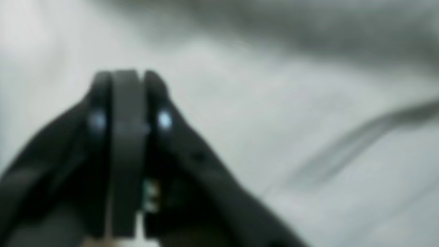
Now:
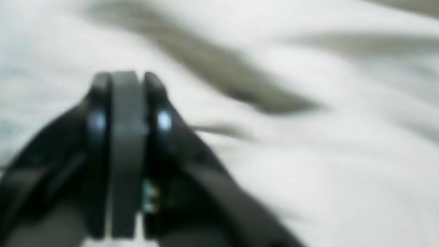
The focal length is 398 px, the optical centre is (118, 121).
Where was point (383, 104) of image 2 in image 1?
out of view
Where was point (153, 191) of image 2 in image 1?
on the gripper
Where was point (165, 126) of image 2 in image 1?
on the gripper
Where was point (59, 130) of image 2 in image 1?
on the gripper
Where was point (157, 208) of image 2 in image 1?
on the gripper
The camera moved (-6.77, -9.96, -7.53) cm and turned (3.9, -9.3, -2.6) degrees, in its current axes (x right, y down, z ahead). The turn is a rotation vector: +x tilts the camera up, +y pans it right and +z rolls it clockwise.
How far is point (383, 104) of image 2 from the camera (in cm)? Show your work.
Same point in image 1: out of view, so can't triangulate
Depth by eye ≈ 22.5 cm
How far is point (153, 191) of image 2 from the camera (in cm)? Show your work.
Same point in image 1: it moves with the camera, so can't triangulate
Depth by eye ≈ 10.2 cm
